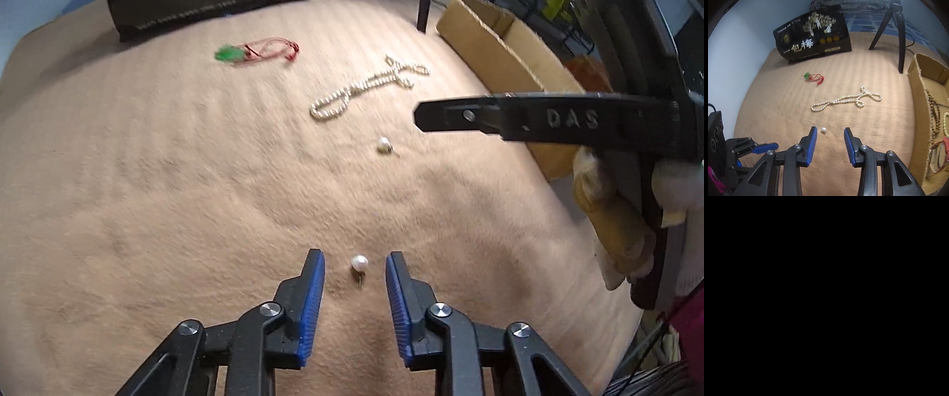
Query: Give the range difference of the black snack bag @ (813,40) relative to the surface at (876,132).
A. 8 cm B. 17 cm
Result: A.
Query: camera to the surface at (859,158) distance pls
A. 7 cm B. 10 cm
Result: A.
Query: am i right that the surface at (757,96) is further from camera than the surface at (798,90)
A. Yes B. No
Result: A.
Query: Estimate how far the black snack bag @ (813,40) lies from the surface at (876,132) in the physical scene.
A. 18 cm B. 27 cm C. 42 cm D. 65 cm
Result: B.
